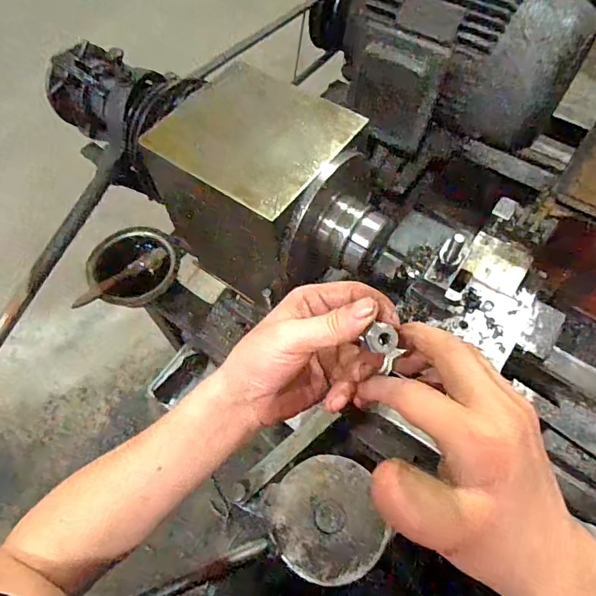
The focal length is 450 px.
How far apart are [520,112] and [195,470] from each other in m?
0.557

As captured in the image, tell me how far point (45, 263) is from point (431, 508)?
45.2cm

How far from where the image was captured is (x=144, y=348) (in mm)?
1397

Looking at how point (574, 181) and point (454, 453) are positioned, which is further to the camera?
point (574, 181)

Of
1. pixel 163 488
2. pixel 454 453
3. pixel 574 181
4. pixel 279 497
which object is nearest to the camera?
pixel 454 453

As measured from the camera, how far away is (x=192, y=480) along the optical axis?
1.009 feet

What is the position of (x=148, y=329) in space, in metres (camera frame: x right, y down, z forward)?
(-0.466, 0.098, 1.395)

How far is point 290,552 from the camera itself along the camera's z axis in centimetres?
37.7

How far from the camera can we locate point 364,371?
0.258 metres

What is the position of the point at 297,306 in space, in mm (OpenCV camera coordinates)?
(-1, 6, 290)

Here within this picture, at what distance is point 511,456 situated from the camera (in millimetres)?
198

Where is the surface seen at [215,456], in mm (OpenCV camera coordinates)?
(-55, 106, 300)

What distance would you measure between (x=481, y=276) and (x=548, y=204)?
0.151 m

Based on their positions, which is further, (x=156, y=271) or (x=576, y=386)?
(x=156, y=271)

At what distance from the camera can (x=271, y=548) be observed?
382 mm

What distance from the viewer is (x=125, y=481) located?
307 millimetres

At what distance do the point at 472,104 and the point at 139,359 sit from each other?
1.164 metres

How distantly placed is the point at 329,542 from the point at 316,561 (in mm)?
18

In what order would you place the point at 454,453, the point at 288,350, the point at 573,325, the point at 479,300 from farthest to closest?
the point at 573,325 → the point at 479,300 → the point at 288,350 → the point at 454,453

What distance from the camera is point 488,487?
0.195 meters

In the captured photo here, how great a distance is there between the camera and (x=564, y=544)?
0.670 ft

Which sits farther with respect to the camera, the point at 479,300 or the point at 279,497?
the point at 479,300
